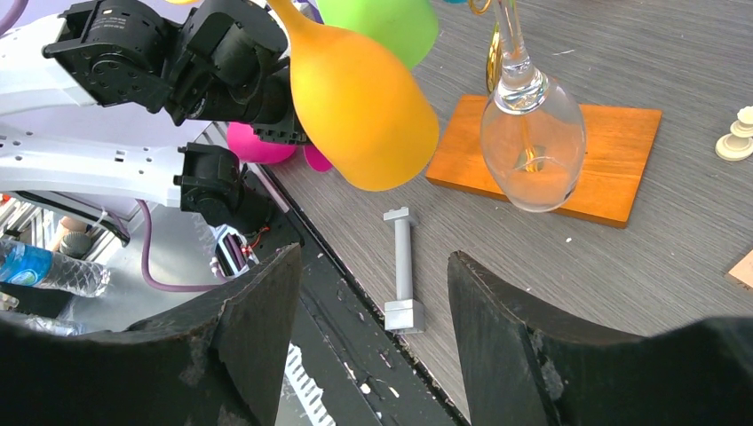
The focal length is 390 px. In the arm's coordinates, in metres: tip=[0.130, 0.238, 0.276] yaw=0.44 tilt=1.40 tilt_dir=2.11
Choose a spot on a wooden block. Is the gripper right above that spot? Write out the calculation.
Wooden block: pixel (621, 128)
Spot straight below the gripper: (510, 351)
Gap right in the image ≈ 0.141 m
Gap up in the image ≈ 0.196 m
Image right, in the arm's axes = (cos(yaw), sin(yaw)) = (cos(0.44), sin(0.44)) = (0.905, 0.426)
Image up, in the arm's axes = (-sin(yaw), cos(yaw)) = (-0.426, 0.905)
Move = gap right · image right + gap up · image up = 0.141 · (0.905, 0.426) + 0.196 · (-0.426, 0.905) = (0.044, 0.237) m
Target = tip + move = (0.130, 0.238) + (0.044, 0.237) = (0.174, 0.475) m
Distance to move = √(0.044² + 0.237²) = 0.241 m
Lined up (within 0.02 m)? 0.241 ≥ 0.02, so no
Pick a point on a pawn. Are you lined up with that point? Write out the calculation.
Pawn: pixel (735, 142)
Spot straight below the gripper: (510, 351)
Gap right in the image ≈ 0.218 m
Gap up in the image ≈ 0.156 m
Image right, in the arm's axes = (cos(yaw), sin(yaw)) = (cos(0.44), sin(0.44)) = (0.905, 0.426)
Image up, in the arm's axes = (-sin(yaw), cos(yaw)) = (-0.426, 0.905)
Move = gap right · image right + gap up · image up = 0.218 · (0.905, 0.426) + 0.156 · (-0.426, 0.905) = (0.131, 0.234) m
Target = tip + move = (0.130, 0.238) + (0.131, 0.234) = (0.261, 0.472) m
Distance to move = √(0.131² + 0.234²) = 0.268 m
Lined up (within 0.02 m)? 0.268 ≥ 0.02, so no
